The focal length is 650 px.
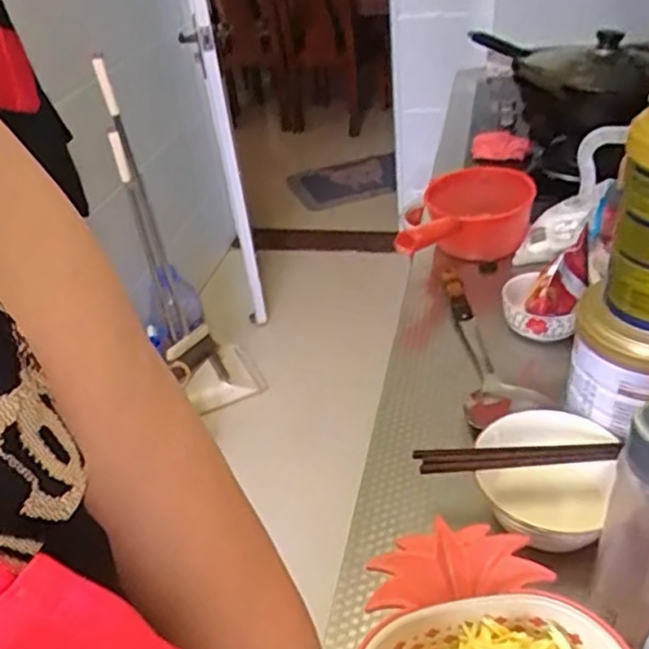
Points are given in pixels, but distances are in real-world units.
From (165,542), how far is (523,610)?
33.7cm

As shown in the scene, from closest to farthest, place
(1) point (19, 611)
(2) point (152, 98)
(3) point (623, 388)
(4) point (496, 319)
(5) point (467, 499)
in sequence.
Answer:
(1) point (19, 611) → (3) point (623, 388) → (5) point (467, 499) → (4) point (496, 319) → (2) point (152, 98)

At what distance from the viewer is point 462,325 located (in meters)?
0.88

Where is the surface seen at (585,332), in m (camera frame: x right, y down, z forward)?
(0.233, 0.007, 0.579)

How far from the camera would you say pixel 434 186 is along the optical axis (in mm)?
1049

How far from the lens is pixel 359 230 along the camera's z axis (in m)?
2.85

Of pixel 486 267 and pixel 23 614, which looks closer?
pixel 23 614

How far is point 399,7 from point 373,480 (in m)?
1.86

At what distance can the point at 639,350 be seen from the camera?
1.794ft

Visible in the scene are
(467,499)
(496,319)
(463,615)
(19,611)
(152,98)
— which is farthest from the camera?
(152,98)

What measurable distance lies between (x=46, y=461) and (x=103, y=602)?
40mm

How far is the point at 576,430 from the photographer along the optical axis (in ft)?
2.01

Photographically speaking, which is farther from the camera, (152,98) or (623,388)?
(152,98)

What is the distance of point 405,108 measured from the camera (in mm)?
2228

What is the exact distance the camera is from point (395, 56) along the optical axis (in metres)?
2.18

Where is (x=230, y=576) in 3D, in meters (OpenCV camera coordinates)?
(-0.038, 0.102, 0.261)

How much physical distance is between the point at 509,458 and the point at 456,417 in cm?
16.0

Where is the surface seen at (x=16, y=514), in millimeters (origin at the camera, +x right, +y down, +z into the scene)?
(-78, 48, 164)

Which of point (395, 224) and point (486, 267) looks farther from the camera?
point (395, 224)

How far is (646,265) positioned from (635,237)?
0.080ft

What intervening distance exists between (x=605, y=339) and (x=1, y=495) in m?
0.52

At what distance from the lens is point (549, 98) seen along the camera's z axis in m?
1.10

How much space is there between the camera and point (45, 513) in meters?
0.17
